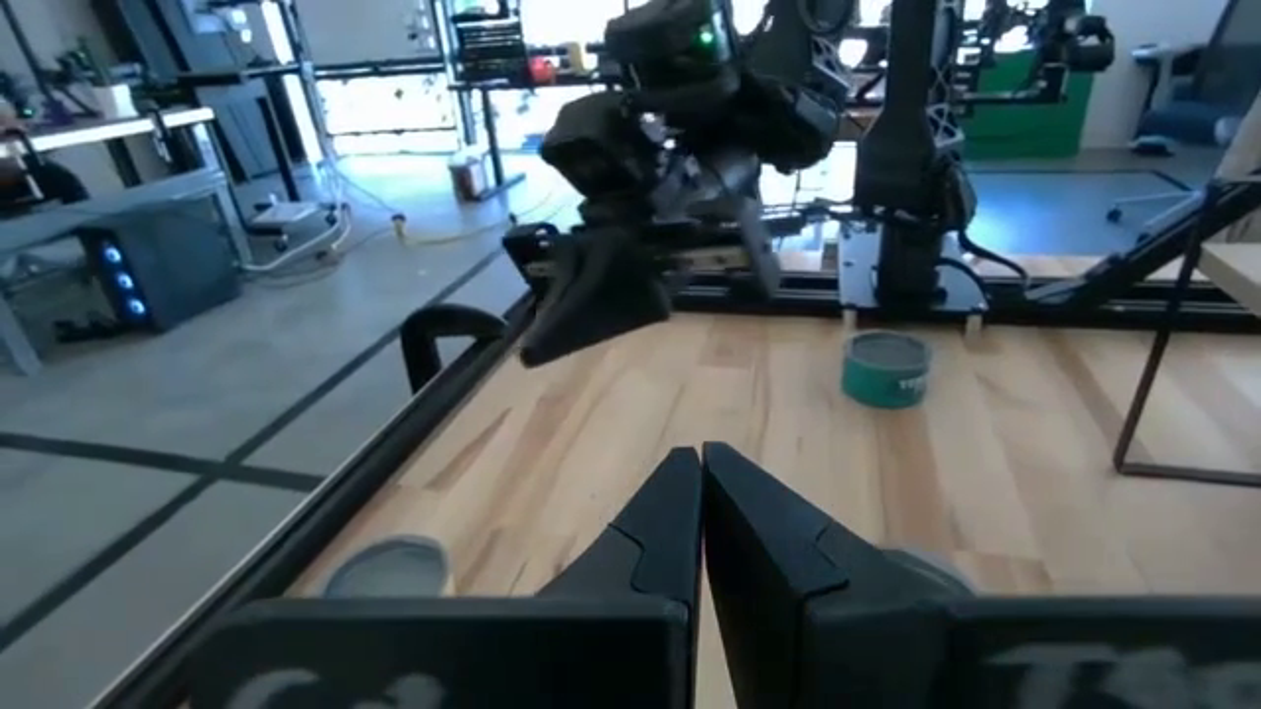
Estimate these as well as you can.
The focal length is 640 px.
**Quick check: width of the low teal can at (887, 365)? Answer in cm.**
Approximately 5.8 cm.

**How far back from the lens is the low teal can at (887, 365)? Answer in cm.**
Approximately 47.1 cm.

